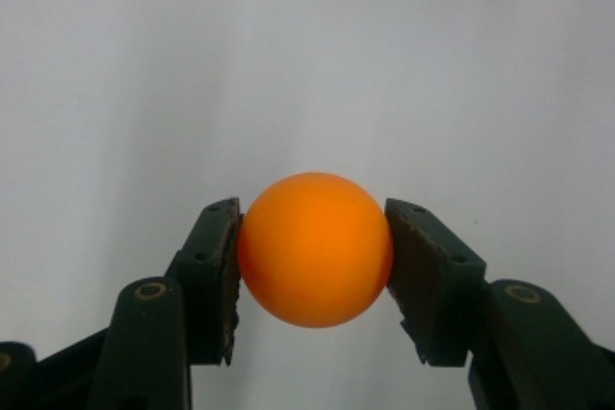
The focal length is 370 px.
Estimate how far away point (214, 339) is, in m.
0.072
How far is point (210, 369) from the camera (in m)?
0.232
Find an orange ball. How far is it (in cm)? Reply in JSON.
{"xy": [313, 241], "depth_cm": 7.6}
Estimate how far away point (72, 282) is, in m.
0.247
